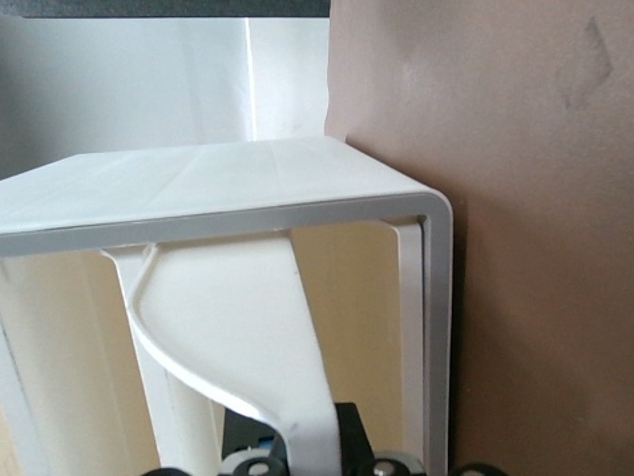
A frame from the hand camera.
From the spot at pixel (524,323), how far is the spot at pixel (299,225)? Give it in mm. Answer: ~107 mm
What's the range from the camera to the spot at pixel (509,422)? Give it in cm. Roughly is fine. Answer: ~22 cm
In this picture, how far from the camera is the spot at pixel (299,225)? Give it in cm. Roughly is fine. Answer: ~24 cm
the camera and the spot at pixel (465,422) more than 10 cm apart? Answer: Yes
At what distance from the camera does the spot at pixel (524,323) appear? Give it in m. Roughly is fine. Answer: ~0.20 m
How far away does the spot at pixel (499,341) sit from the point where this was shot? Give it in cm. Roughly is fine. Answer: ~22 cm
